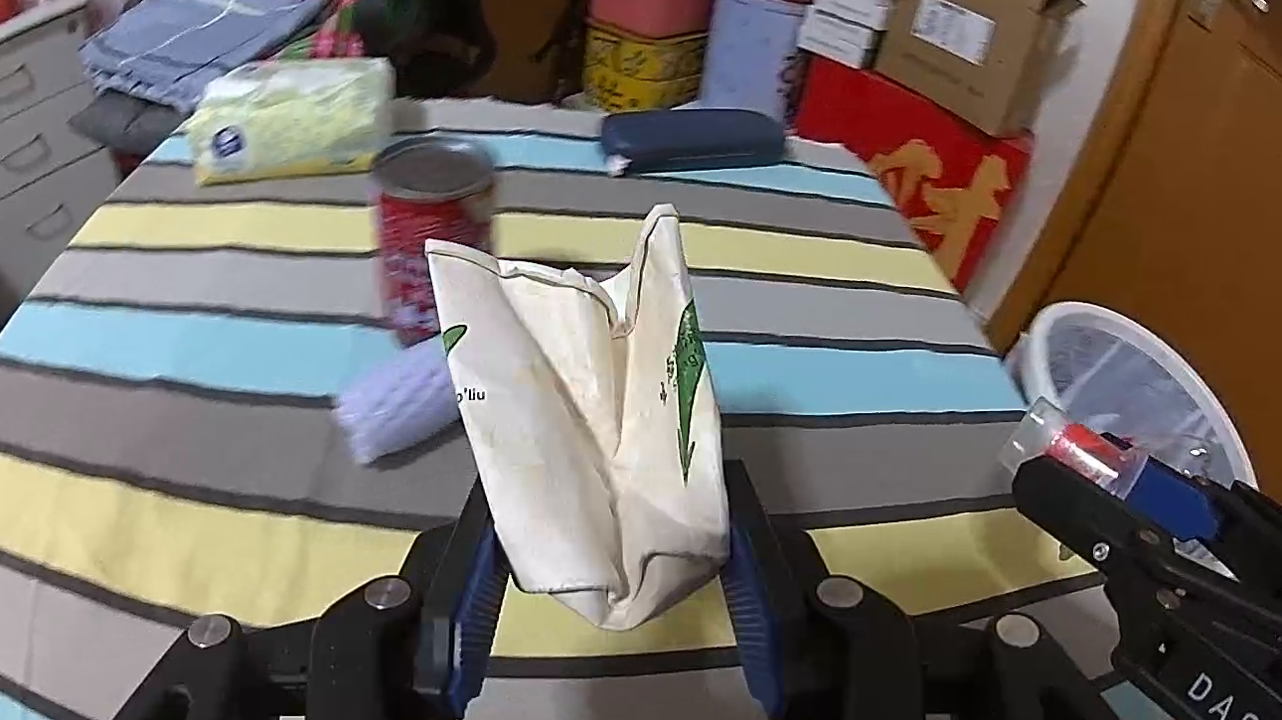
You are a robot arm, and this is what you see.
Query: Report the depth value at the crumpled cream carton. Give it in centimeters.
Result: Roughly 11.3 cm.
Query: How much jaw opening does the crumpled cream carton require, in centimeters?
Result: I'd estimate 4.4 cm.
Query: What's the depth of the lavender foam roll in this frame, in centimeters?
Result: I'd estimate 20.6 cm.
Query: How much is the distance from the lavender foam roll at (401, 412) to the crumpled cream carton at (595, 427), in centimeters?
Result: Around 11.8 cm.
